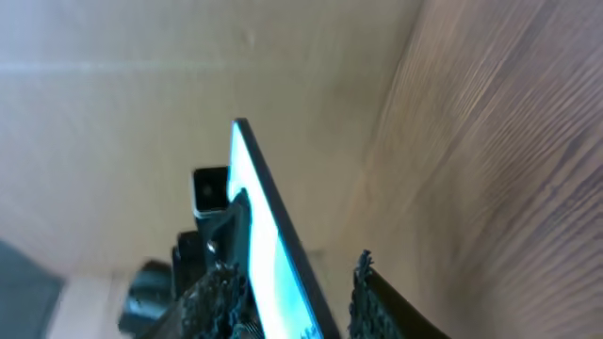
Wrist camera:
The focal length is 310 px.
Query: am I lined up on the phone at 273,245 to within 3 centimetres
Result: Yes
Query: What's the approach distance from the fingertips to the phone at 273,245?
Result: 3.4 centimetres
